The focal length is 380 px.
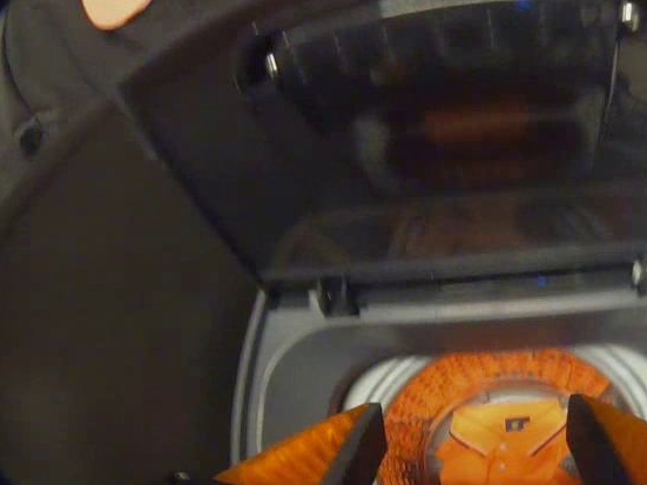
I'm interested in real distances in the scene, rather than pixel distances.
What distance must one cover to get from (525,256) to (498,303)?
0.146ft

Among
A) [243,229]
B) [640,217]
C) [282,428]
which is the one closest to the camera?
[640,217]

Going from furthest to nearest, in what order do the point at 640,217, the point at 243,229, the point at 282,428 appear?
the point at 243,229 → the point at 282,428 → the point at 640,217

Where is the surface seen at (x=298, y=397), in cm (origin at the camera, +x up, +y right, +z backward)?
(-14.5, -3.1, -29.5)

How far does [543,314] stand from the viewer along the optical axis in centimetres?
22.6

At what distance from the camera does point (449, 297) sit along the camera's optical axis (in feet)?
0.881

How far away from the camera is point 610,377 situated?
8.52 inches

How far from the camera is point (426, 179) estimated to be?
230mm

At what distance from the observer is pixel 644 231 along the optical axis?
19.5 cm

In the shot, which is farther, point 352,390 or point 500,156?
point 352,390

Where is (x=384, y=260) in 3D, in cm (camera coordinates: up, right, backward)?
(-1.6, 4.8, -29.3)

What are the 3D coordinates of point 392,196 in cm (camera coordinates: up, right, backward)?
(3.5, 4.5, -24.9)

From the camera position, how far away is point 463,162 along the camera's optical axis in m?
0.213

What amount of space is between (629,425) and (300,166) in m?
0.245

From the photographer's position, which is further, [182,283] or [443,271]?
[182,283]

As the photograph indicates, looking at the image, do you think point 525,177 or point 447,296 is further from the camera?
point 447,296

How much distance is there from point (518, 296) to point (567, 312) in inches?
1.55

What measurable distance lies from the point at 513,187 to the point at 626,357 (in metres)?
0.192

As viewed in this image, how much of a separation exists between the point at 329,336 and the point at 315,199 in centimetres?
12.7

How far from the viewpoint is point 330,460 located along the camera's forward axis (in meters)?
0.105

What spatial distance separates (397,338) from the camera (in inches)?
11.57

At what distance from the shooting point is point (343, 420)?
135 millimetres

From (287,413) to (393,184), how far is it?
0.719ft
